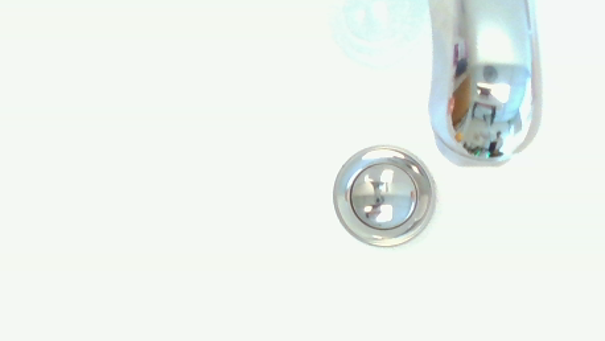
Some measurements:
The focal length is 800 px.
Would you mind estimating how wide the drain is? ~6.0 centimetres
